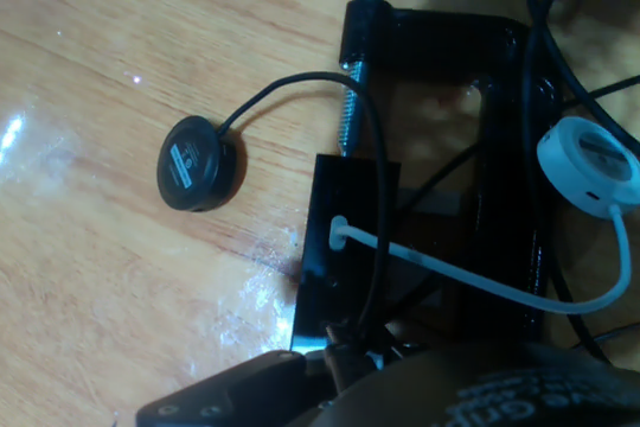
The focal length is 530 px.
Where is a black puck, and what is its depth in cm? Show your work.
Position in the image: (198, 158)
Opposite edges: (197, 116), (197, 210)
Size in pixels = 210 − 116 = 94 px
Real size ≈ 5.8 cm
Depth = focal length × real size / size in pixels = 530 × 5.8 / 94 = 32.7 cm
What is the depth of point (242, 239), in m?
0.354
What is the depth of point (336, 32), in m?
0.356
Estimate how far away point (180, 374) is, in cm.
35.3
